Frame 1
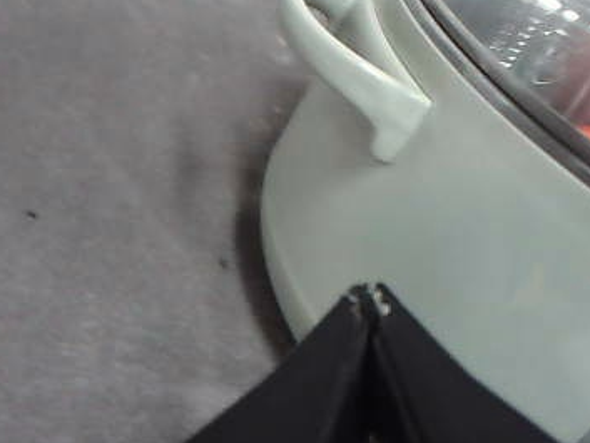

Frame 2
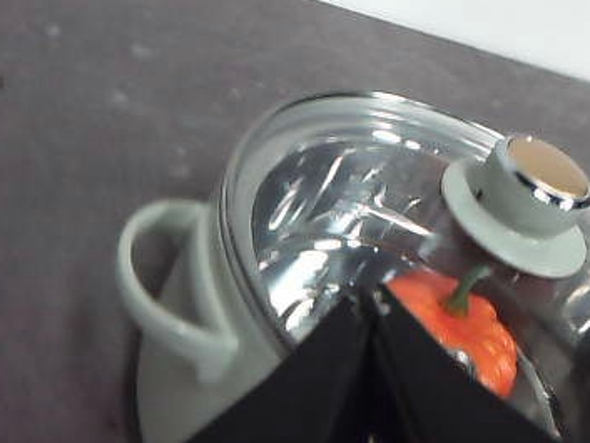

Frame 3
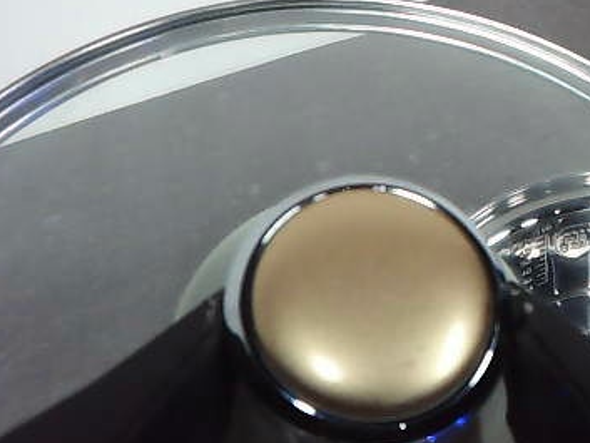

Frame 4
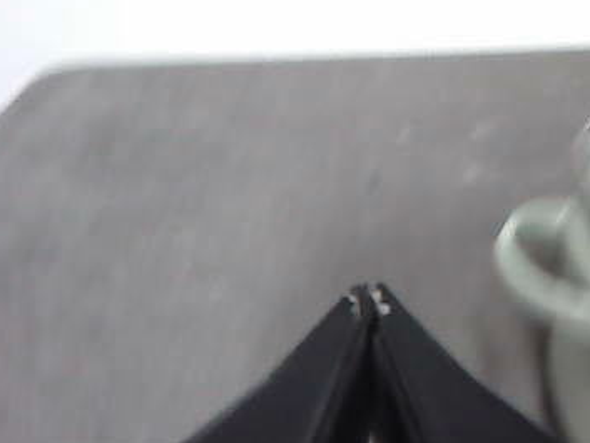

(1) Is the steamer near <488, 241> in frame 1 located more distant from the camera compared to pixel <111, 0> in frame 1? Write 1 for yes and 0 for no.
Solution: 0
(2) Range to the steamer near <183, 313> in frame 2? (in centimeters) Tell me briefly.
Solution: 29.7 cm.
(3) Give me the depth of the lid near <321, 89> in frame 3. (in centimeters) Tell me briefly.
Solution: Depth: 76.8 cm.
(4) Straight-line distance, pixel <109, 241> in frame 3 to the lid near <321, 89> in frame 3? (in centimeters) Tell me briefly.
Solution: Close to 25.3 cm.
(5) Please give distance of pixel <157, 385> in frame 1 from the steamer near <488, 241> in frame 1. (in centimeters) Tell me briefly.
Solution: Estimated: 12.0 cm.
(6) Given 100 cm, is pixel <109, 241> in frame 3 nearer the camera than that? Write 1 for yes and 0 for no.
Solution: 1
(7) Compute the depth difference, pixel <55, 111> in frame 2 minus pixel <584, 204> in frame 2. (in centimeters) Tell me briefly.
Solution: 22.5 cm behind.
